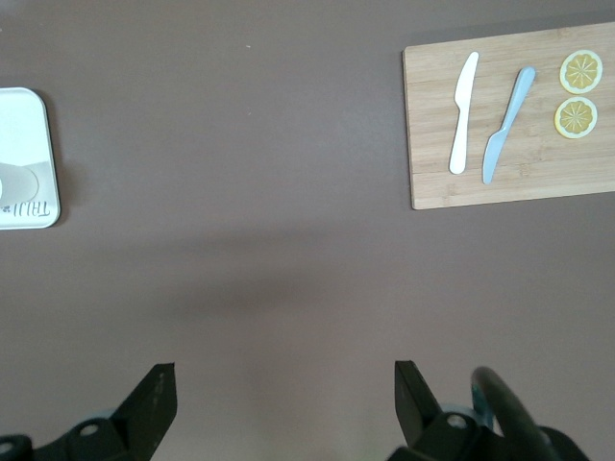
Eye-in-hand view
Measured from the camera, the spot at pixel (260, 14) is 547 mm away.
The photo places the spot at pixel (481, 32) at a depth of 538 mm.
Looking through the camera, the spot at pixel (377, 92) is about 557 mm away.
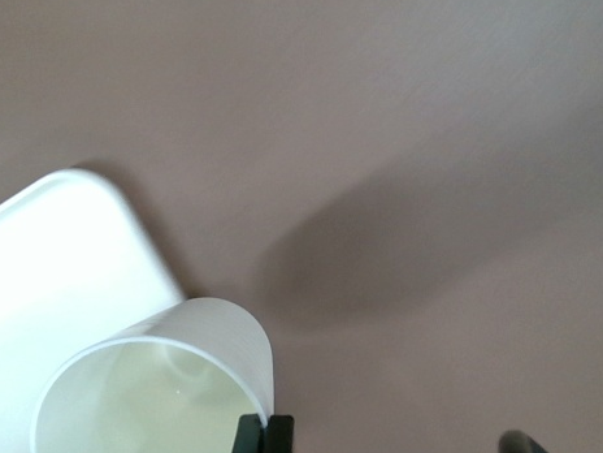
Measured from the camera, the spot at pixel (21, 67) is 281 mm away.
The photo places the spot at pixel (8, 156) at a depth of 290 mm.
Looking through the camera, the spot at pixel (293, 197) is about 278 mm away.
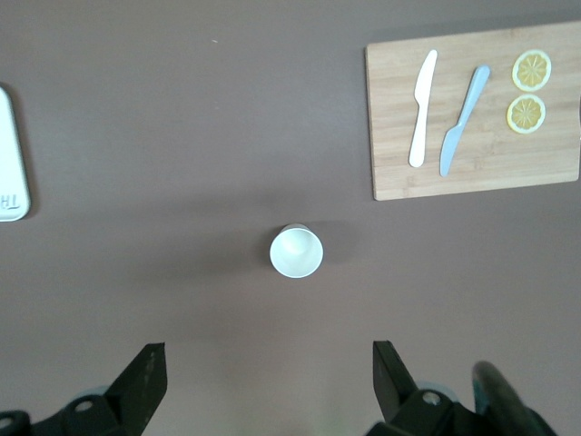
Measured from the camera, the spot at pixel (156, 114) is 553 mm away.
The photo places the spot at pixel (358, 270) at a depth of 605 mm.
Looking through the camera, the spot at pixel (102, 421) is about 96 mm away.
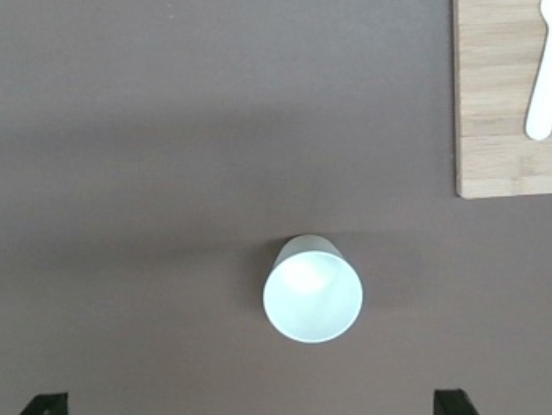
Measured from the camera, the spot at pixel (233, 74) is 524 mm away.
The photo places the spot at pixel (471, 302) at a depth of 571 mm.
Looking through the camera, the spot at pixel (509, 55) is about 502 mm away.
